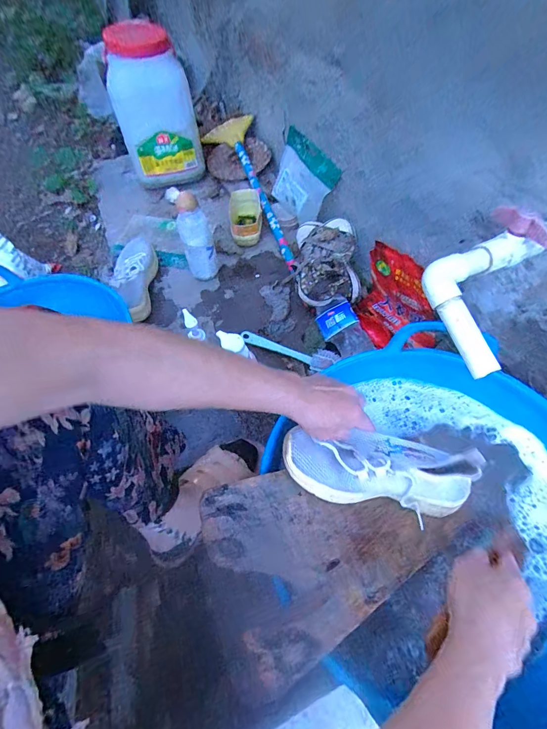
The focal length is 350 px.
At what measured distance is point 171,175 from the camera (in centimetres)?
96.9

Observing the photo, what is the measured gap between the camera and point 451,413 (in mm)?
503

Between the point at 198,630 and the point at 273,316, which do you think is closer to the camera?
the point at 198,630

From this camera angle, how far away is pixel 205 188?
1030 millimetres

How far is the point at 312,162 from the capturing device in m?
0.80

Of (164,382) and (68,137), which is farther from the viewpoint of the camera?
(68,137)

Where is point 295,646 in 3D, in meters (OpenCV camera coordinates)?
(0.019, 0.243, 0.299)

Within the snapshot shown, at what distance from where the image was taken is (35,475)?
28.2 centimetres

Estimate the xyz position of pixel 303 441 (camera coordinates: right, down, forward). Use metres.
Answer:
(0.033, 0.085, 0.382)

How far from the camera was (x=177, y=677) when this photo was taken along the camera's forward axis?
517mm

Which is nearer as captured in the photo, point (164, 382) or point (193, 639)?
point (164, 382)

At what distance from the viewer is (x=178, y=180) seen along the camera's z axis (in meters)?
0.98

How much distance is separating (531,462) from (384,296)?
0.41 meters

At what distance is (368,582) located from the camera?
0.35 m

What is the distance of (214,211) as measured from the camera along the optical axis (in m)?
0.99

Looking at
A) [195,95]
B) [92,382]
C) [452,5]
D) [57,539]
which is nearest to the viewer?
[92,382]

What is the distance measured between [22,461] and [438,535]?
43.7 centimetres

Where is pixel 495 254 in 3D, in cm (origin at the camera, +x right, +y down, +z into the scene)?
(23.2, -11.5, 36.2)

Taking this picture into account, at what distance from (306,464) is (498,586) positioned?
0.20 metres

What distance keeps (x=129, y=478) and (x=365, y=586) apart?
0.27 meters

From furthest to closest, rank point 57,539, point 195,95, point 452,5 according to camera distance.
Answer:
point 195,95 > point 452,5 > point 57,539

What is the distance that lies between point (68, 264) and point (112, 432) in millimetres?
818

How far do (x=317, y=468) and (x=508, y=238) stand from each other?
31.6cm
